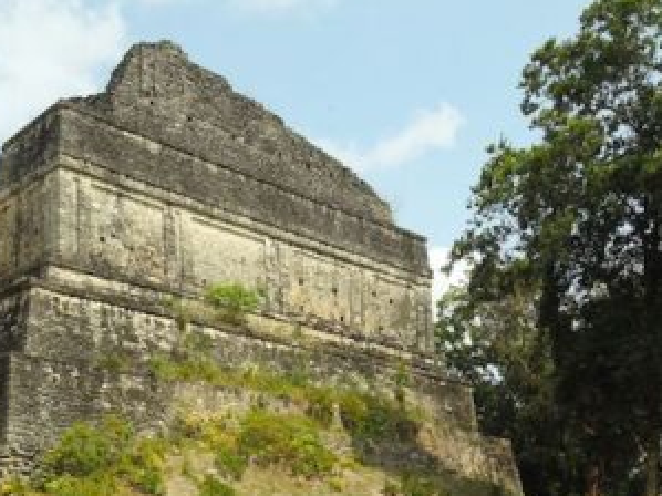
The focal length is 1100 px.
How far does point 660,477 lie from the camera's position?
22.6m

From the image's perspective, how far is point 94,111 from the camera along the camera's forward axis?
21.4 metres

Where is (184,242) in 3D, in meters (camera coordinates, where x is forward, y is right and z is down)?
(22.12, -2.97, -0.11)

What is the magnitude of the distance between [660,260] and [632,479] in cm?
1264

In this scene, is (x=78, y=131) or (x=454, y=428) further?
(x=454, y=428)

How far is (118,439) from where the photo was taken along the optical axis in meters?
18.1

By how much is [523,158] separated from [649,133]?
7.61 feet

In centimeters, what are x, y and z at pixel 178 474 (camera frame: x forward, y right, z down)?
(1791, -252, 374)

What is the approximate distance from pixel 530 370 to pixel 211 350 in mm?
13206

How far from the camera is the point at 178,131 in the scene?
75.5ft

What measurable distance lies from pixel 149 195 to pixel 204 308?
99.1 inches

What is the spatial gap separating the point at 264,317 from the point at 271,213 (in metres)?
2.43

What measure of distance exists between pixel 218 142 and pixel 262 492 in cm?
856

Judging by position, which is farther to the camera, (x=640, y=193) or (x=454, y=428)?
(x=454, y=428)

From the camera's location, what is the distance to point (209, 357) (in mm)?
20908

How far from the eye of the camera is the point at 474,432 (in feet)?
82.0

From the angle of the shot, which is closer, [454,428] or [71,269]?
[71,269]

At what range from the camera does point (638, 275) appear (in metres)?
21.8

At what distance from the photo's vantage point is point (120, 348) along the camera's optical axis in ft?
64.3

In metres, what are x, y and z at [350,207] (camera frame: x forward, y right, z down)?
(26.48, 0.44, -0.98)

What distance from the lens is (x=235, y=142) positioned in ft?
79.6
